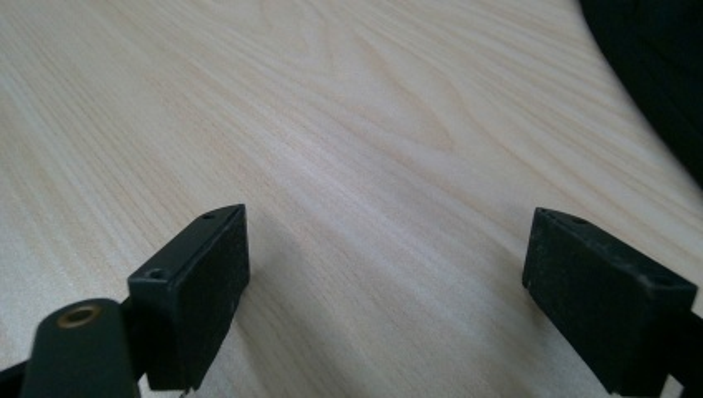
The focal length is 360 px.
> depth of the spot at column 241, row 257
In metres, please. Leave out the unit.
0.085
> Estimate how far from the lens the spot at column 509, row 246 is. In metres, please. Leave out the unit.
0.109
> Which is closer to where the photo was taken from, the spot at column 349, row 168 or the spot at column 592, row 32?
spot at column 349, row 168
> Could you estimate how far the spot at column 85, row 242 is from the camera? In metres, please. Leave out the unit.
0.109
